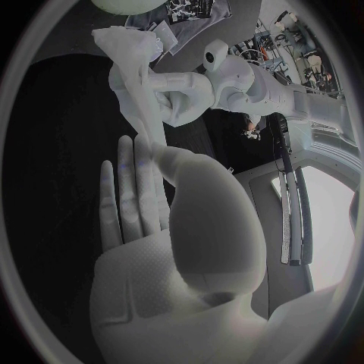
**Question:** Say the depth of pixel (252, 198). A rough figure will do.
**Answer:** 161 cm

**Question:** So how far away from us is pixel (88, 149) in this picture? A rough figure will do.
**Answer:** 34 cm

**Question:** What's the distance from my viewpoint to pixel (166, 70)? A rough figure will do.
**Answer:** 43 cm

